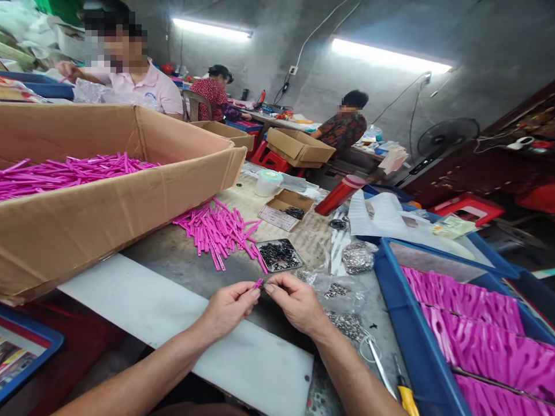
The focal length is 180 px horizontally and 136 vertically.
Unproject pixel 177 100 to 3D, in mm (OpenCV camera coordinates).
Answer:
(-592, -842, 993)

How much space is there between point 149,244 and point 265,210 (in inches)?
11.95

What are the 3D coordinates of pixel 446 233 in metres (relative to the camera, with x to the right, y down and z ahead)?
(0.624, 0.129, 0.789)

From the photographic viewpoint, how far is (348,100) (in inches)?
67.02

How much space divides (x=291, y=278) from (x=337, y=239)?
345mm

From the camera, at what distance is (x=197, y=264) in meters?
0.345

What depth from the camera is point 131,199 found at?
0.198 metres

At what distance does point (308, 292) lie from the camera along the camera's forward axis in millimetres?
263

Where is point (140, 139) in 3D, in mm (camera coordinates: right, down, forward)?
(-399, -266, 469)

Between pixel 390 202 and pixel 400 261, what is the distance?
28.4cm

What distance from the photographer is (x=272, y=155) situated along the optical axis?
160.9 cm

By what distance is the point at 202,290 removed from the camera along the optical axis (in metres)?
0.308

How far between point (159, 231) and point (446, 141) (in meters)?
2.514

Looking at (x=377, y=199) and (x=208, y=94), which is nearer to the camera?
(x=377, y=199)

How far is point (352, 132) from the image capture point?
167.7 centimetres

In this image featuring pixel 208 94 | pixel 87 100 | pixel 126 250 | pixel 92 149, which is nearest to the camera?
pixel 126 250

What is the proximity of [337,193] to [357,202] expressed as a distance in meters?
0.123

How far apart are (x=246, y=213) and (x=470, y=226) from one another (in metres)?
0.828

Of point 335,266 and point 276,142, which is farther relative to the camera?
point 276,142

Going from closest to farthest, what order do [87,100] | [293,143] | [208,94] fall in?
1. [87,100]
2. [293,143]
3. [208,94]

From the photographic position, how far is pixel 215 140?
40.7 cm

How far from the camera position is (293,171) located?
2.273 m

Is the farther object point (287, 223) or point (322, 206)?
point (322, 206)
